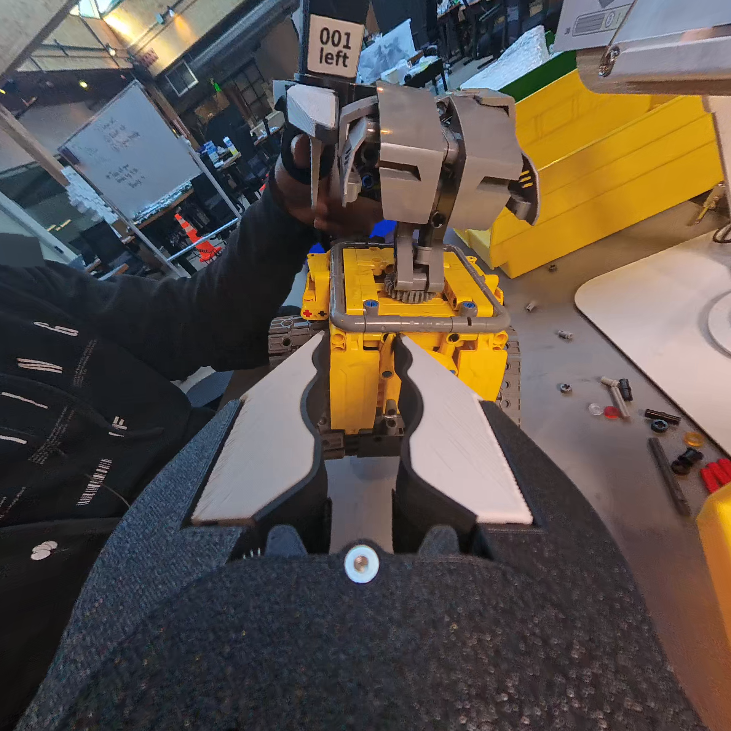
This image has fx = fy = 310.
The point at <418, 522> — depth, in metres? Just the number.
0.075
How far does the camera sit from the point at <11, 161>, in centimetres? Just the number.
419.9
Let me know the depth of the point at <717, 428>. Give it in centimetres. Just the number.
17.3
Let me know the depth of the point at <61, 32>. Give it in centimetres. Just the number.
439.8
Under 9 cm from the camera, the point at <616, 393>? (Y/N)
N
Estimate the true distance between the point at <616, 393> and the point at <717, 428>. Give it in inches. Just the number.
1.9
